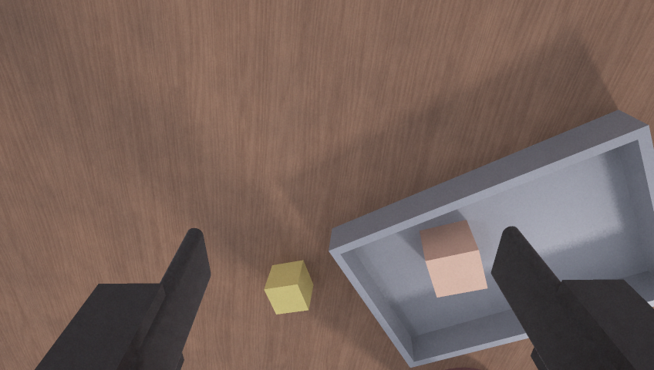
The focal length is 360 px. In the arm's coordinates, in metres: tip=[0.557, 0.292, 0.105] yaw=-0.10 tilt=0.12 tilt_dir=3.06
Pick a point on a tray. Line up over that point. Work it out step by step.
Tray: at (551, 210)
Spot straight below the gripper: (362, 108)
Offset right in the picture ≈ 0.144 m
Offset up in the picture ≈ -0.073 m
Picture right, in the arm's axes = (cos(yaw), sin(yaw)) = (cos(-0.10), sin(-0.10)) = (0.995, -0.100)
Picture up, in the arm's axes = (-sin(yaw), cos(yaw)) = (0.100, 0.995)
Move = offset right × picture right + offset up × picture up = 0.144 × (0.995, -0.100) + (-0.073) × (0.100, 0.995) = (0.136, -0.087) m
Goal = tip + move = (0.557, 0.292) + (0.136, -0.087) = (0.693, 0.205) m
Distance to move = √(0.136² + (-0.087)²) = 0.161 m
Lined up before moving (within 0.02 m)? 0.161 ≥ 0.02, so no
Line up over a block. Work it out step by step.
Block: at (453, 259)
Spot straight below the gripper: (362, 108)
Offset right in the picture ≈ 0.069 m
Offset up in the picture ≈ -0.096 m
Picture right, in the arm's axes = (cos(yaw), sin(yaw)) = (cos(-0.10), sin(-0.10)) = (0.995, -0.100)
Picture up, in the arm's axes = (-sin(yaw), cos(yaw)) = (0.100, 0.995)
Move = offset right × picture right + offset up × picture up = 0.069 × (0.995, -0.100) + (-0.096) × (0.100, 0.995) = (0.059, -0.102) m
Goal = tip + move = (0.557, 0.292) + (0.059, -0.102) = (0.616, 0.190) m
Distance to move = √(0.059² + (-0.102)²) = 0.118 m
Lined up before moving (within 0.02 m)? 0.118 ≥ 0.02, so no
